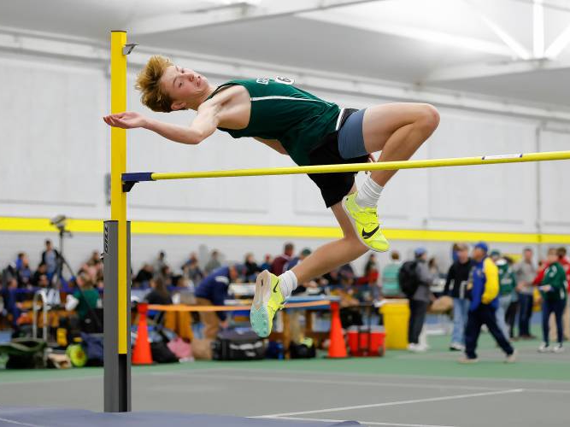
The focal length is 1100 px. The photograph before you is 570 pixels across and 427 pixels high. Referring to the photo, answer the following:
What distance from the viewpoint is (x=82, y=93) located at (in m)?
25.2

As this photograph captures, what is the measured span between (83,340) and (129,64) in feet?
36.6

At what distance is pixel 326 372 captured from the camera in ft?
48.1

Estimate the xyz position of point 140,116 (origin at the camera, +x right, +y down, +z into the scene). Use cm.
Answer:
(-71, -48, 547)

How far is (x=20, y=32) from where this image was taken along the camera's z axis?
23886mm

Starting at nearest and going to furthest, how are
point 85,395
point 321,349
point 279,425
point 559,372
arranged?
point 279,425 → point 85,395 → point 559,372 → point 321,349

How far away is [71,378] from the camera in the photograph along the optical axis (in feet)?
44.8

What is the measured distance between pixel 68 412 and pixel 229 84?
2.04 m

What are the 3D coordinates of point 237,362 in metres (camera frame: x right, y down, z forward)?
(-0.72, 2.23, 16.54)

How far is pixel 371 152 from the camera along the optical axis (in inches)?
233

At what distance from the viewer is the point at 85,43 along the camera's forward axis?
24977mm

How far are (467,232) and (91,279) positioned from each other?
18382 millimetres

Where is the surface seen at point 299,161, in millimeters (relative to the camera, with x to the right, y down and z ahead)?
(82, -291, 6218)

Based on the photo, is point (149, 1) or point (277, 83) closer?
point (277, 83)

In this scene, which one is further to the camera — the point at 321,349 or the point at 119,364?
the point at 321,349

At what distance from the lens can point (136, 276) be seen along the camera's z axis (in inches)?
988

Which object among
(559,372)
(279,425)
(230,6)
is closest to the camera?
(279,425)

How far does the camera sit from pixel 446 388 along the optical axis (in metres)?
12.3

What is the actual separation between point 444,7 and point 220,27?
5622 millimetres

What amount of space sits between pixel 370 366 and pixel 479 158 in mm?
10721

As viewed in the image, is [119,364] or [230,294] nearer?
[119,364]

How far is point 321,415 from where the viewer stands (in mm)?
9598

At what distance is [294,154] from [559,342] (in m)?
12.8
